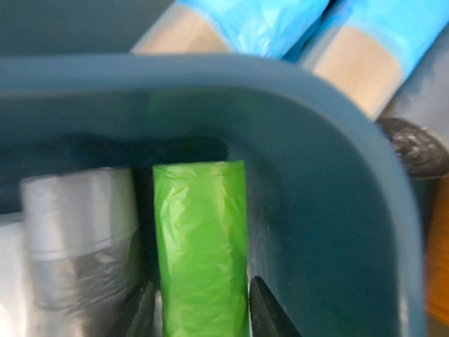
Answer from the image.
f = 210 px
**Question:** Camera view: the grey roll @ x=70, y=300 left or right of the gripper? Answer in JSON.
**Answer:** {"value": "left"}

